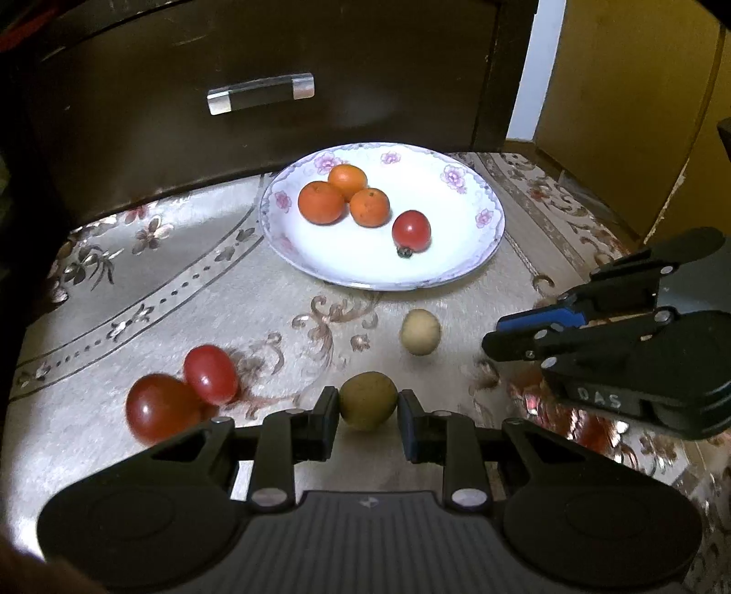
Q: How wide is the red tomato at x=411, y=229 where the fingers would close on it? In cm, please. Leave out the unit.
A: 2.8
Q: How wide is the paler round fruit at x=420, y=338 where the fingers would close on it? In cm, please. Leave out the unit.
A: 2.2
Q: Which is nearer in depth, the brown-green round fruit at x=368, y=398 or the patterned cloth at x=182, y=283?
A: brown-green round fruit
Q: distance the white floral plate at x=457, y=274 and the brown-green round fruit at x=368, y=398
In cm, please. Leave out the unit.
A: 9.4
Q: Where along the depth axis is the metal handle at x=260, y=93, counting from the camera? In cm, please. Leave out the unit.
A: 22.2
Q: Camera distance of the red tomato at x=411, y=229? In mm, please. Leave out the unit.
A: 222
